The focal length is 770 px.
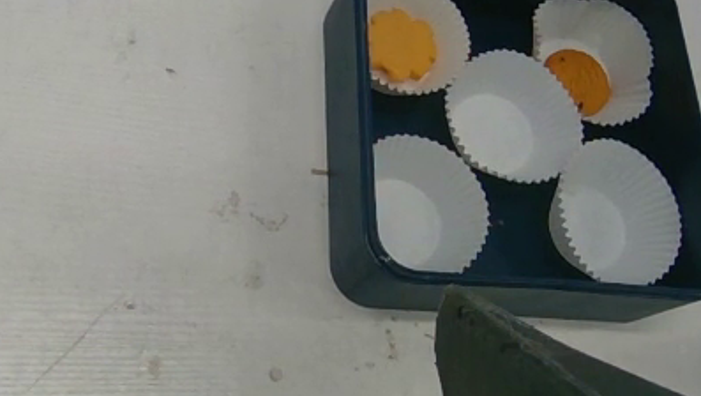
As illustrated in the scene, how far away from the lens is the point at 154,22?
1.339 feet

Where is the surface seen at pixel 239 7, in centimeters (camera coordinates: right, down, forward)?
(-6.4, -10.7, 42.8)

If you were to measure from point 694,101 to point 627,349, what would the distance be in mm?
134

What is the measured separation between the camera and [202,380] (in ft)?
1.146

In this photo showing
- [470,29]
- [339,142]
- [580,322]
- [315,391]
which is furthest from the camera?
[470,29]

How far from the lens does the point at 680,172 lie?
1.423 feet

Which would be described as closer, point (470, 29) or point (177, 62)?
point (177, 62)

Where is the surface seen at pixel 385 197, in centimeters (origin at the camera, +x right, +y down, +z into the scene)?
(1.7, 0.0, 40.6)

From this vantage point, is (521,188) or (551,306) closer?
(551,306)

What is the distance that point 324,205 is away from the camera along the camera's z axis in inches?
15.81

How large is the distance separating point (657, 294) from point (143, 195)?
0.819ft

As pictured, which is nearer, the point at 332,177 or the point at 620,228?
the point at 332,177

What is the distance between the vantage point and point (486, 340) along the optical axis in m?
0.124

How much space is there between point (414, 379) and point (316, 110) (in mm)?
150

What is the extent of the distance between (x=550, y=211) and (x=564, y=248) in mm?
23

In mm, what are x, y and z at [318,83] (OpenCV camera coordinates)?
(-19, -63, 427)

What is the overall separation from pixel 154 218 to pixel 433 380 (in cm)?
16.0

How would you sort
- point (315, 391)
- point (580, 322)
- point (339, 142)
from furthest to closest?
point (580, 322) > point (339, 142) > point (315, 391)

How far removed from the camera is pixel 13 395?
0.319m

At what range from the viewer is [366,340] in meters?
0.383

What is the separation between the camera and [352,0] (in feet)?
1.287

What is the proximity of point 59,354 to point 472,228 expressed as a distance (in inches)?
8.32

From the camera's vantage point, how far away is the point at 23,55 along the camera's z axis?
0.377m
